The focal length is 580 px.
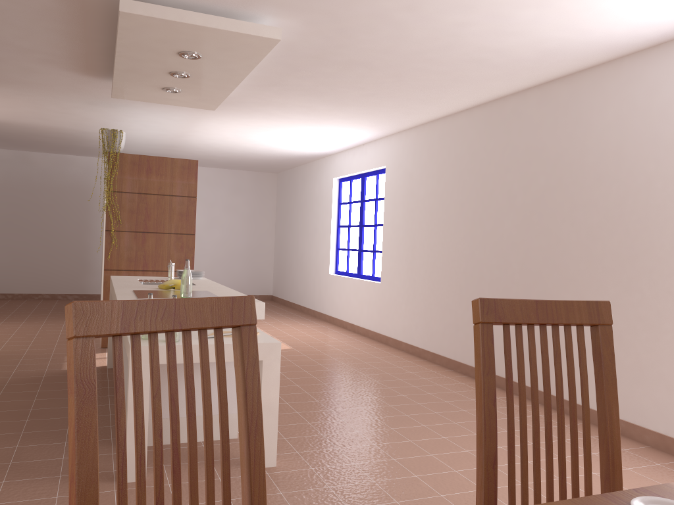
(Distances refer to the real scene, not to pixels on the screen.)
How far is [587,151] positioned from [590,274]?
34.6 inches

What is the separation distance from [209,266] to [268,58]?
7.23m

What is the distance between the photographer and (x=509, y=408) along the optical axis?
127 centimetres

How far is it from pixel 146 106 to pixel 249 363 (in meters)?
5.54

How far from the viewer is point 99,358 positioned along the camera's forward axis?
5.47 m

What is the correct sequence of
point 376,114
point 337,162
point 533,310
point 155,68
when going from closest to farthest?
point 533,310 → point 155,68 → point 376,114 → point 337,162

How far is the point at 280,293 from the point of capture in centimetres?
1098

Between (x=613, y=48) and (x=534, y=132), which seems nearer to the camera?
(x=613, y=48)

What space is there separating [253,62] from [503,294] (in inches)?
109

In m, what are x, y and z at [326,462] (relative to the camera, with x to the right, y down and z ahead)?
(-0.06, 1.12, 3.11)

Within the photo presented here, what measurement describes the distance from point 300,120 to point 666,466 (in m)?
4.67

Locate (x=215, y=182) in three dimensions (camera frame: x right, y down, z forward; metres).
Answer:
(-2.29, -1.32, 11.01)

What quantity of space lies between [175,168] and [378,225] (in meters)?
2.64

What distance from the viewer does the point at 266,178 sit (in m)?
11.4

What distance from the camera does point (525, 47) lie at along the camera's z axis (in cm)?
379

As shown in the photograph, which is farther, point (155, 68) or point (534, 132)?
point (534, 132)

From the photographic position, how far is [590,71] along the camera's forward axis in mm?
4167

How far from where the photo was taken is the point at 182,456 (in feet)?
10.2

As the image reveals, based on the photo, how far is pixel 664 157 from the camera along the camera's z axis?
3.59 meters

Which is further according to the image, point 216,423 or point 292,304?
point 292,304

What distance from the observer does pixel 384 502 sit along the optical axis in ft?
8.72

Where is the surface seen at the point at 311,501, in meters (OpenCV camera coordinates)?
(-0.11, 1.12, 2.63)

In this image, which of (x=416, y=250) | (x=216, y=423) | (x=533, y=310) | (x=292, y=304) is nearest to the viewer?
(x=533, y=310)
